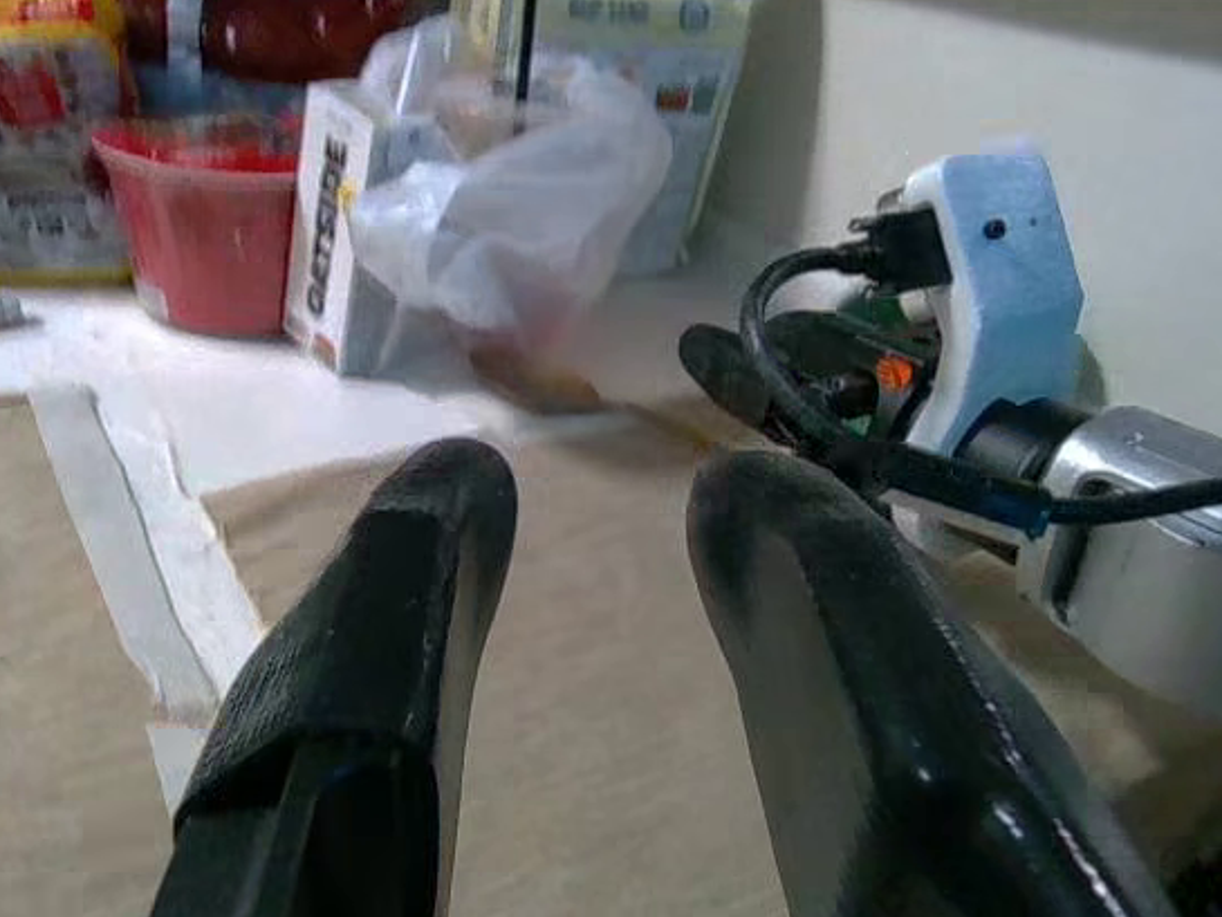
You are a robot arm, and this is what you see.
**How far does the camera sit from the red plastic tub at pixel (202,187) (metres)? No need to be exact.**
0.40 metres

**What's the grasp width for the red plastic tub at pixel (202,187) (metres)? No need to be exact.**
0.08 metres

